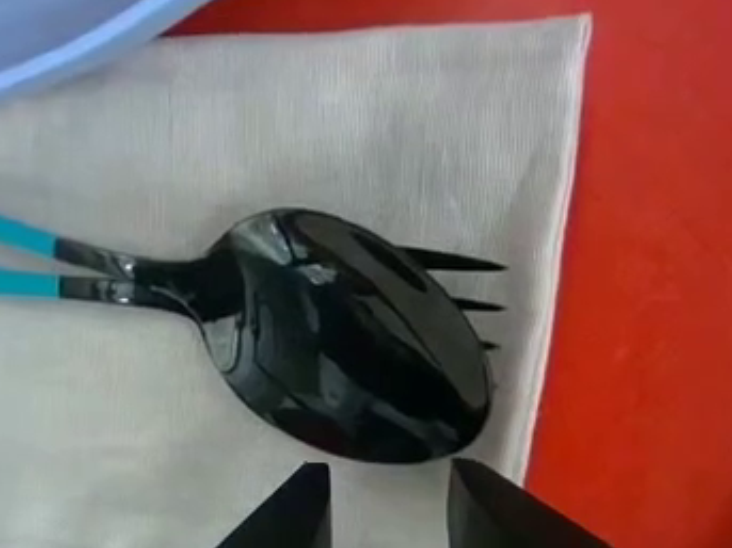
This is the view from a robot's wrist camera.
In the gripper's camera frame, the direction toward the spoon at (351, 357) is up.
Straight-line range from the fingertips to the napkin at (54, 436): 8 centimeters.
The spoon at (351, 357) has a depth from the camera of 12 centimeters.
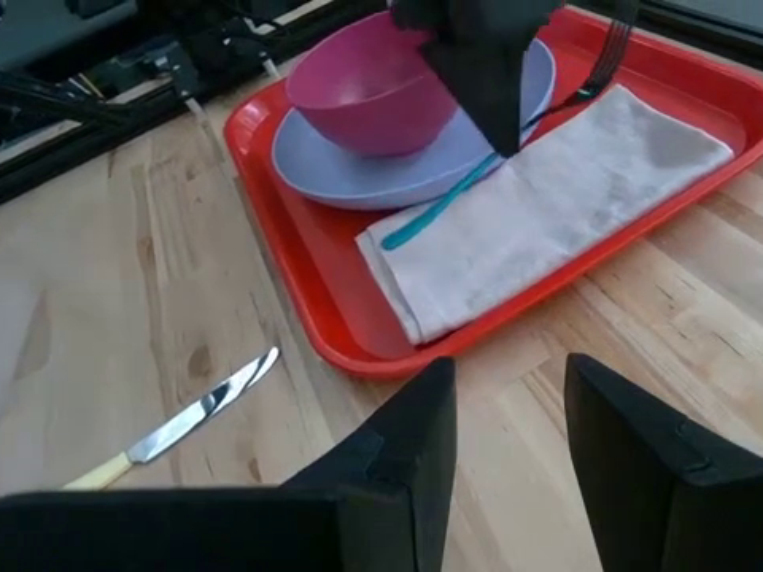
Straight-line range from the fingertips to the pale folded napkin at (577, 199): 26 centimeters.
